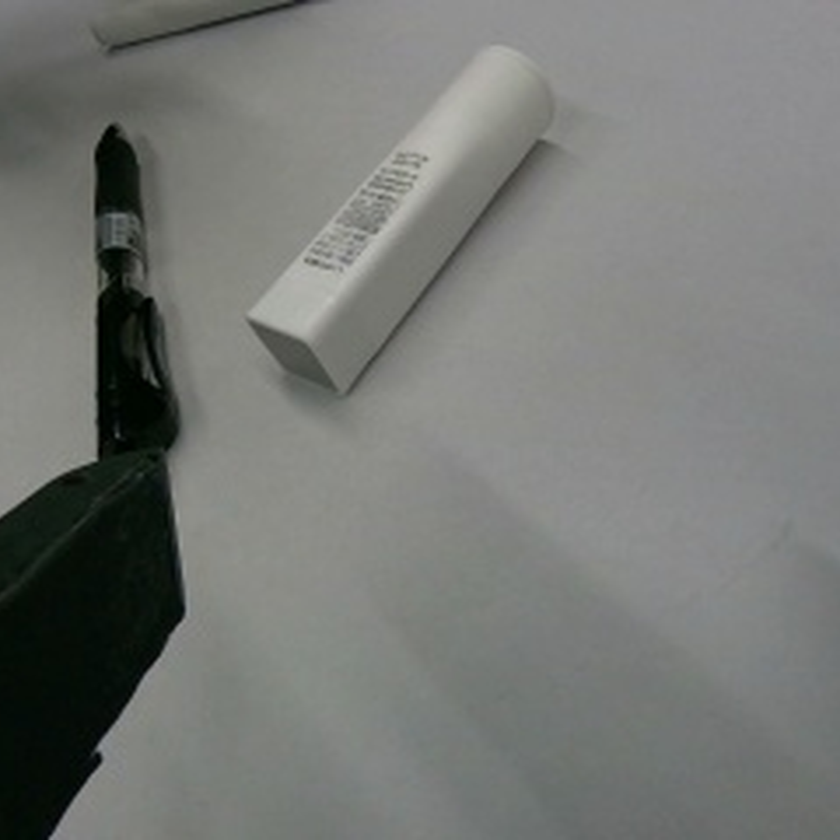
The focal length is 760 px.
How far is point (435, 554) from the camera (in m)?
0.133
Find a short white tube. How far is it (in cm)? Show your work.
Pixel: (330, 313)
Edges: (365, 182), (452, 247)
Size in the image = sqrt((452 - 365)^2 + (247 - 182)^2) = 109 px
Real size: about 2.3 cm
Distance = focal length * real size / size in the image = 760 * 2.3 / 109 = 16.0 cm
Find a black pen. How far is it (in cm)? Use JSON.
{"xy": [134, 397], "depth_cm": 16.2}
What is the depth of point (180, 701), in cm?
12.8
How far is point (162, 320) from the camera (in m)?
0.187
